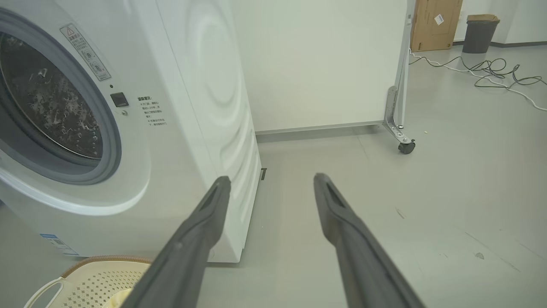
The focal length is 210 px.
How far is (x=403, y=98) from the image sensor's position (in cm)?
93.9

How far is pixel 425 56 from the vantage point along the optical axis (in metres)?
2.136

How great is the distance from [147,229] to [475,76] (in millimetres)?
2146

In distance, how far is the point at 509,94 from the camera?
3.813ft

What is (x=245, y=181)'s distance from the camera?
2.060 ft

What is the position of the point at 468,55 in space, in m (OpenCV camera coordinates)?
(1.886, -0.948, 1.960)

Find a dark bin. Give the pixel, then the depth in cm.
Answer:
[478, 28], 196.5 cm

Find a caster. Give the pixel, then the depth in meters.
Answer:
[406, 148], 0.844 meters

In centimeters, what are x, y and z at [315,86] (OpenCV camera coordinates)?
(18.1, -28.8, 89.9)

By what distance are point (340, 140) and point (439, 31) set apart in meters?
2.367

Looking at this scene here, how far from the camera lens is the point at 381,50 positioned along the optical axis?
81.2 cm

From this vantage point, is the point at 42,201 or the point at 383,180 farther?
the point at 383,180

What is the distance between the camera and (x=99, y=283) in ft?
1.589

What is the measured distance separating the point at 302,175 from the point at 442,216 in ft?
1.476

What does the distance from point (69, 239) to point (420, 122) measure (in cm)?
143.8

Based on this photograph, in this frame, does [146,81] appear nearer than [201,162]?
Yes

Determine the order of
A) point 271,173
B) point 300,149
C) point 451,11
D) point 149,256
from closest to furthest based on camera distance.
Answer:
point 149,256, point 271,173, point 300,149, point 451,11

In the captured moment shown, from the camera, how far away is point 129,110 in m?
0.330

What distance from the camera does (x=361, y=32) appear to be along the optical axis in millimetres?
782
